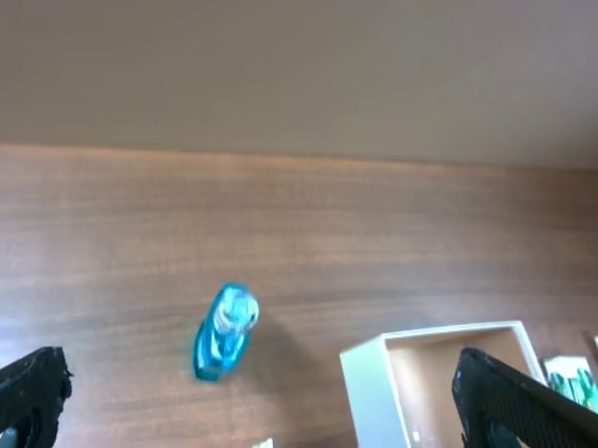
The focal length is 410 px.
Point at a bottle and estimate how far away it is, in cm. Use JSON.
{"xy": [224, 331], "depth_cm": 31.9}
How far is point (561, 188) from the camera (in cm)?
73.9
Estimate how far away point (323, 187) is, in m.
0.61
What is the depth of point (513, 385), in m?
0.07
